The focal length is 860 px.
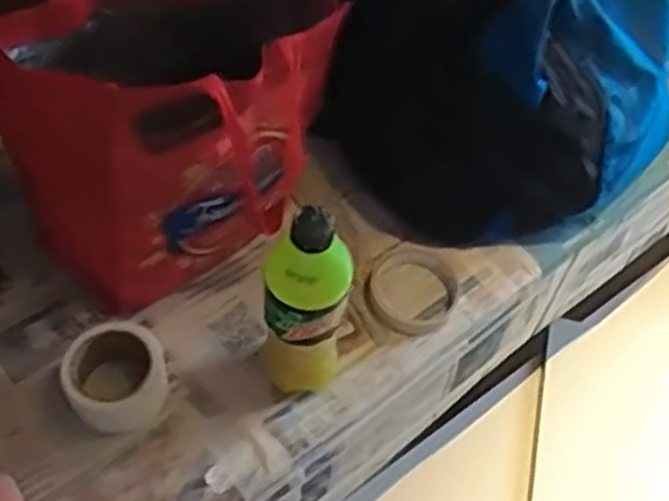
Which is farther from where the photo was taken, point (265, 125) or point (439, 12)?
point (439, 12)

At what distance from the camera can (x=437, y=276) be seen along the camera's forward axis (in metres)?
0.83

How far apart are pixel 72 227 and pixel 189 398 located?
0.18m

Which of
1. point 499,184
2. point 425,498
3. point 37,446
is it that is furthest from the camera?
point 425,498

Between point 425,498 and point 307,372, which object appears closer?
point 307,372

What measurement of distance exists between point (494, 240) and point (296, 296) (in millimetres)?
296

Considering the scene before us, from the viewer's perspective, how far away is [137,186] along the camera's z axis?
0.69 metres

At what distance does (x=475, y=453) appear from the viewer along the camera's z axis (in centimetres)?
136.9

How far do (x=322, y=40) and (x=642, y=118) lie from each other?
334 millimetres

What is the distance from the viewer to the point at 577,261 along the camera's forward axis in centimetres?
92.4

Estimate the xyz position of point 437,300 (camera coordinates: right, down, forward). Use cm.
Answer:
(9.8, 4.7, 81.1)

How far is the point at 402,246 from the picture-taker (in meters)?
0.85

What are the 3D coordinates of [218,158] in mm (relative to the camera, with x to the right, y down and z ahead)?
(-91, -72, 678)

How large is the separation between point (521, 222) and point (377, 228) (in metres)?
0.14

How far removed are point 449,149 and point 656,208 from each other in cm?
32.5

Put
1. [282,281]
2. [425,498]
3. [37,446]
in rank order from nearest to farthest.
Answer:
1. [282,281]
2. [37,446]
3. [425,498]

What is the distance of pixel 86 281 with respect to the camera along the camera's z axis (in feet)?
2.58

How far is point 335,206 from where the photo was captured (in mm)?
868

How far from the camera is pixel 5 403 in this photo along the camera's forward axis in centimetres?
73.8

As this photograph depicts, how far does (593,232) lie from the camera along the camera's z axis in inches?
35.07

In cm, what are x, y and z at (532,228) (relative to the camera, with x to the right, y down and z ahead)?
(19.7, -2.2, 84.6)

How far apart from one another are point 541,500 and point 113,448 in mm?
909

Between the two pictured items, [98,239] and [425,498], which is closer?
[98,239]
